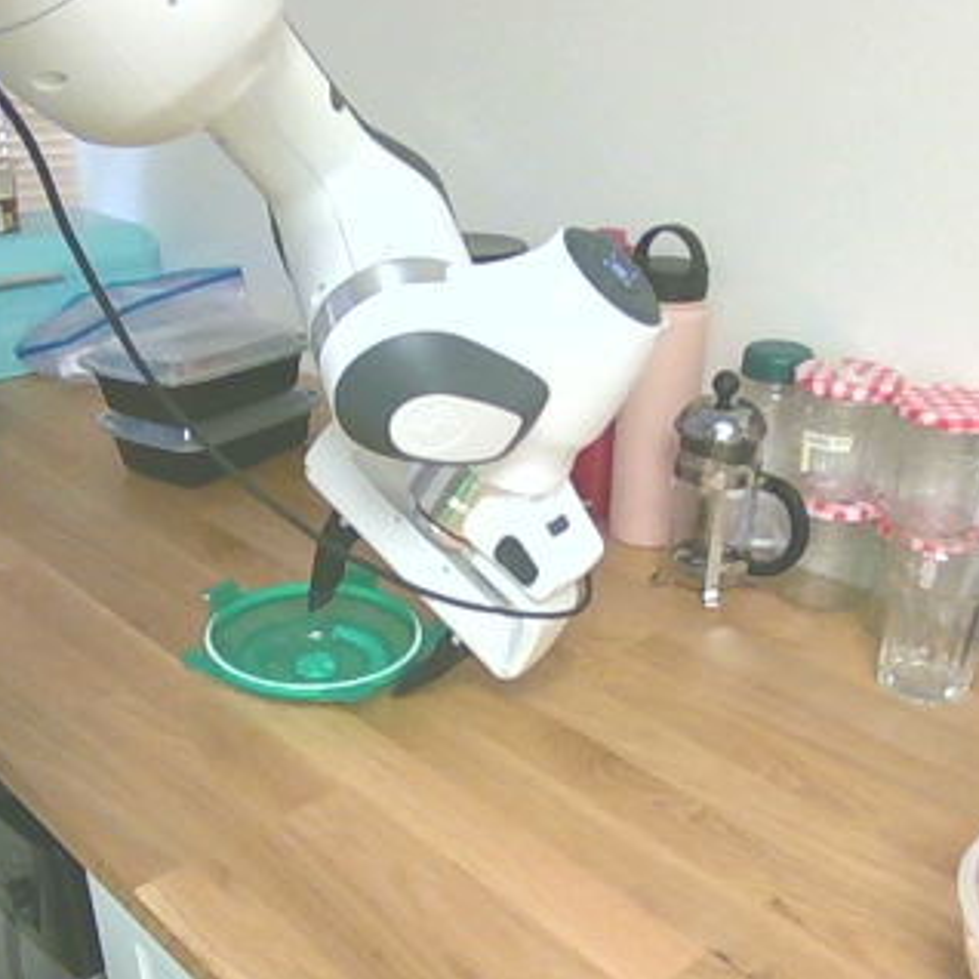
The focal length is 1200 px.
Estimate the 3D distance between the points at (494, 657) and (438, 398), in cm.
21.6
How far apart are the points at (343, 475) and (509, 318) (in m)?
0.213
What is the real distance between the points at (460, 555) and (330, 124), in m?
0.258
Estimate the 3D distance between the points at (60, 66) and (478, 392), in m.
0.240
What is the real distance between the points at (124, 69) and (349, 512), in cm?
39.1
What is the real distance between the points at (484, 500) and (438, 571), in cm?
8.4
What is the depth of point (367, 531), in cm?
77.5
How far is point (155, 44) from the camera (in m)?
0.397
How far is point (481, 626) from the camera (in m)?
0.754
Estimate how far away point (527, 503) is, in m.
0.694
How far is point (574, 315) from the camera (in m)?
0.597
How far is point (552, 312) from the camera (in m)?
0.595
